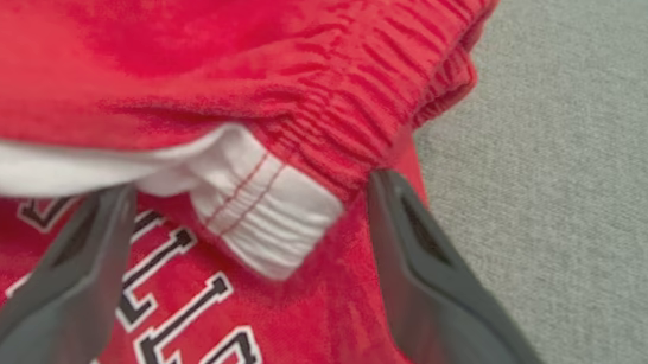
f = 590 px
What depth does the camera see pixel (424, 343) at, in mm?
86 millimetres
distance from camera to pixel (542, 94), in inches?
8.0 inches
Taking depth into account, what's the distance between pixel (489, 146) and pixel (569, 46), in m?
0.071 metres
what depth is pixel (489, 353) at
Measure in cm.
7.7 centimetres
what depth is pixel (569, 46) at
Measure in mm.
225 millimetres
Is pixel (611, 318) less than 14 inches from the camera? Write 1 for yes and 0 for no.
1
